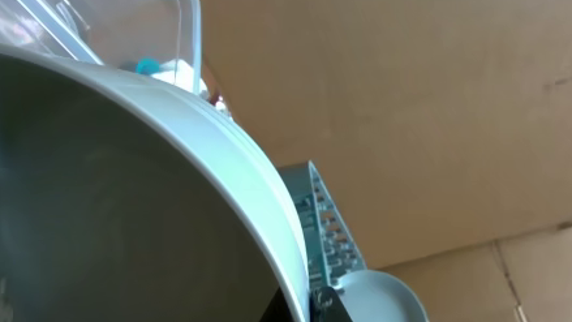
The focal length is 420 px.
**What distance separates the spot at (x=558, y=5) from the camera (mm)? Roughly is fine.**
626mm

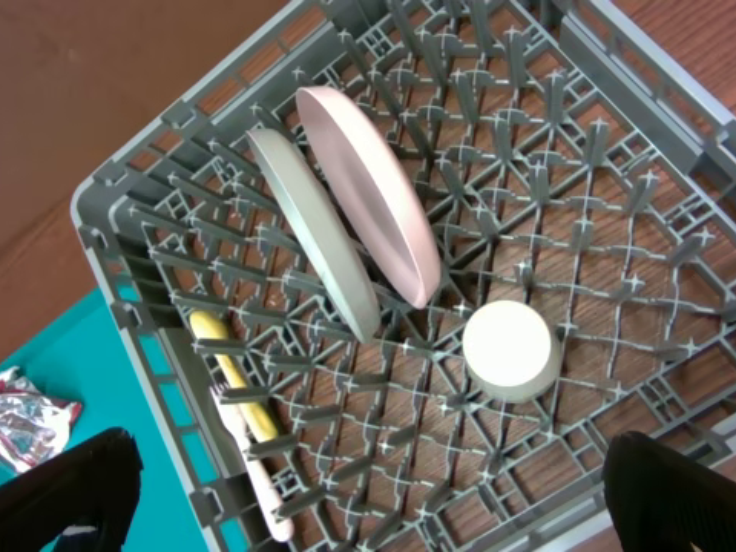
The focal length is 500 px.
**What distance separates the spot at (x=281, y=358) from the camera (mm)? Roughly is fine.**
447mm

